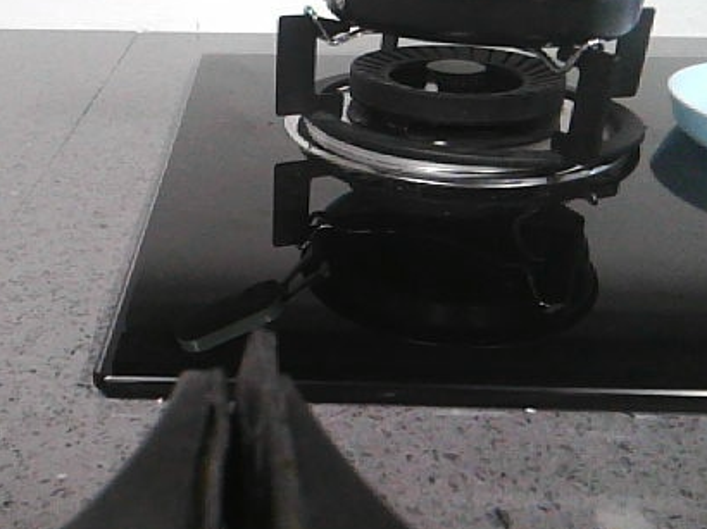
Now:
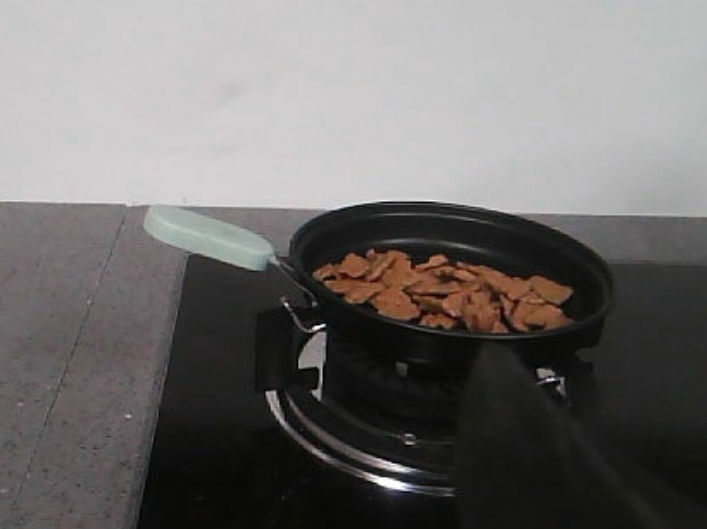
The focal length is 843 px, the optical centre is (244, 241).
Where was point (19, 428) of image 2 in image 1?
[29, 157]
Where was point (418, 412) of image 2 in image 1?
[453, 116]
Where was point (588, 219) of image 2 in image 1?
hidden
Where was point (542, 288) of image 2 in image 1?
hidden
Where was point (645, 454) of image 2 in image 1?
[692, 167]
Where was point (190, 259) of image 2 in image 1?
[204, 60]
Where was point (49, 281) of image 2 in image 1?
[57, 74]
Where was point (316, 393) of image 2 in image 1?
[342, 118]
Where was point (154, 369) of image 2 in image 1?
[169, 125]
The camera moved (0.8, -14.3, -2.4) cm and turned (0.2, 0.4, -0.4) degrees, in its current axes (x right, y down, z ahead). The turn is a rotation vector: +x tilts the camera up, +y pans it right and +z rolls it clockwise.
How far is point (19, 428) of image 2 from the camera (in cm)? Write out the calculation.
In image 1: (29, 157)
Lens distortion: small
With the camera's turn undone = (29, 157) rotated by (-0.2, -0.4, 0.4) degrees = (23, 158)
Shift in y = 158 − 428 = -270 px
Pixels from centre = 158 − 241 = -83 px
Depth = (focal length × move down − pixels from centre × move ahead) / shift = (843 × (-14.3) − (-83) × (-2.4)) / (-270) = (-12054.9 − 199.2) / (-270) = -12254.1 / (-270) = 45.4 cm
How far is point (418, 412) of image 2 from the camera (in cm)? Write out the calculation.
In image 1: (453, 116)
Lens distortion: small
With the camera's turn undone = (453, 116) rotated by (-0.2, -0.4, 0.4) degrees = (448, 121)
Shift in y = 121 − 412 = -291 px
Pixels from centre = 121 − 241 = -120 px
Depth = (focal length × move down − pixels from centre × move ahead) / shift = (843 × (-14.3) − (-120) × (-2.4)) / (-291) = (-12054.9 − 288) / (-291) = -12342.9 / (-291) = 42.4 cm
